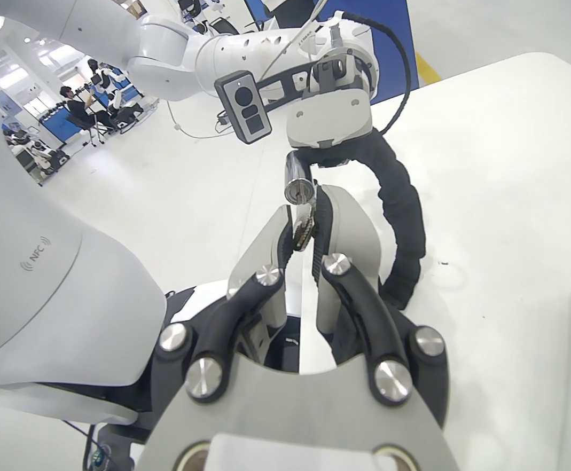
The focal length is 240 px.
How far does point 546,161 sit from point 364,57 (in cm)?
33.2

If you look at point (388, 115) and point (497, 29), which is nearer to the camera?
point (388, 115)

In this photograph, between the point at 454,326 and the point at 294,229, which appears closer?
the point at 294,229

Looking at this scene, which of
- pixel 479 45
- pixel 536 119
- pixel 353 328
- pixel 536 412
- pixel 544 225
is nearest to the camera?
pixel 353 328

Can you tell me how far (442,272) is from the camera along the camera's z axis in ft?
1.067

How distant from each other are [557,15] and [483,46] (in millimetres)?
486

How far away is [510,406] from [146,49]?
0.671m

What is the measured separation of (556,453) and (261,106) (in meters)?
0.439

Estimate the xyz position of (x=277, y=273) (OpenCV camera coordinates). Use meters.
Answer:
(-0.002, 0.012, 0.086)

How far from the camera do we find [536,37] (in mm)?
1256

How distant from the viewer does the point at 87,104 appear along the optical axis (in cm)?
403.2

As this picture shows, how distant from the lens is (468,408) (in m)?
0.260

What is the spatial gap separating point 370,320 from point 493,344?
30.7 centimetres

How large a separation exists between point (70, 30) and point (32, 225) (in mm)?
301

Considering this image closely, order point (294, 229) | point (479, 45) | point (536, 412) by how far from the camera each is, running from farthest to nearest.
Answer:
point (479, 45)
point (536, 412)
point (294, 229)

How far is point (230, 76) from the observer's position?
247 millimetres

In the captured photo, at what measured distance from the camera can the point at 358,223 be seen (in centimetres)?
9.8

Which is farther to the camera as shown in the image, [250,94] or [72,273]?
[72,273]

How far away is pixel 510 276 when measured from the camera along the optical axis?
11.24 inches

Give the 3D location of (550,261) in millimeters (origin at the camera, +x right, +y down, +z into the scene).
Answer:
(325, 32, 271)

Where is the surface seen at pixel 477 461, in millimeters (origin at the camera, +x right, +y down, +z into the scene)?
(182, 209, 242)

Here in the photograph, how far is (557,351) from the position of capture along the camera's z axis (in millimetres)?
241

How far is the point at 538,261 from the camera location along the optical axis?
27.7 centimetres
